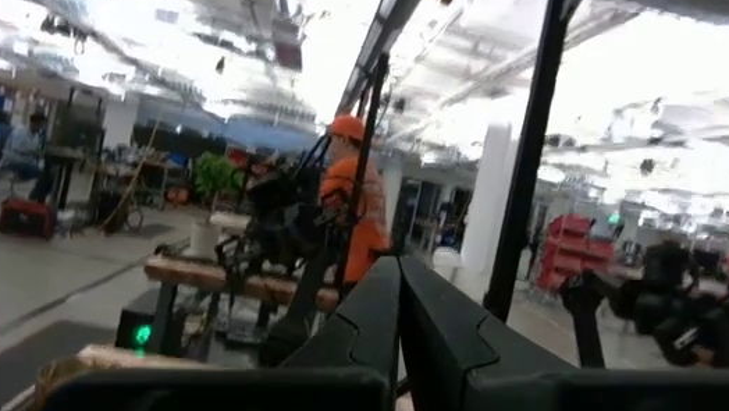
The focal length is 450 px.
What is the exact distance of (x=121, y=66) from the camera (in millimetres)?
5379

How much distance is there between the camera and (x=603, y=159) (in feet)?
17.408

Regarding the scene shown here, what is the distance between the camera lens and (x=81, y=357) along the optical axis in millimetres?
835

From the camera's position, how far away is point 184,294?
200.4 cm

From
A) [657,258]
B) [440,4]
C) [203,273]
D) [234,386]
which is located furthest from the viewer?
[440,4]

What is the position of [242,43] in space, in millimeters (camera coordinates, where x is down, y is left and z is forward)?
(-1839, 1389, 5084)

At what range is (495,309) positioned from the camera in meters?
0.834

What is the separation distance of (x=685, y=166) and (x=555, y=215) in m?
1.516

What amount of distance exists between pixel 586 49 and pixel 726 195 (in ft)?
9.181

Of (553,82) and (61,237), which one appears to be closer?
(553,82)

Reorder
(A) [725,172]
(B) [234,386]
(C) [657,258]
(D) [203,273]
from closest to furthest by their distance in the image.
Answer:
(B) [234,386], (C) [657,258], (D) [203,273], (A) [725,172]

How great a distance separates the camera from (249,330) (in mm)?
2866

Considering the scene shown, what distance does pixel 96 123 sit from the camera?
534.8cm

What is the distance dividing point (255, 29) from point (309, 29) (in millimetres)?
751

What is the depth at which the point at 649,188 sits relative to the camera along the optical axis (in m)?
5.249

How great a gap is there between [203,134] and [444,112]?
2.979 m

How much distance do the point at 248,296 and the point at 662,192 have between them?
5.255 m

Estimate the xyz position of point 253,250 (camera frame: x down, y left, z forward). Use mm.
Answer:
(58, 144, 586)

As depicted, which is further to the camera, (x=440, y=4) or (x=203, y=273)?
(x=440, y=4)

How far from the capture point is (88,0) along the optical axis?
4697mm

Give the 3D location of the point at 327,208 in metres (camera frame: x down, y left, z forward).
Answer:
(0.004, 0.052, 0.630)

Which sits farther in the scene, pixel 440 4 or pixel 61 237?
pixel 61 237

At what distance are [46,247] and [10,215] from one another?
2.206 ft
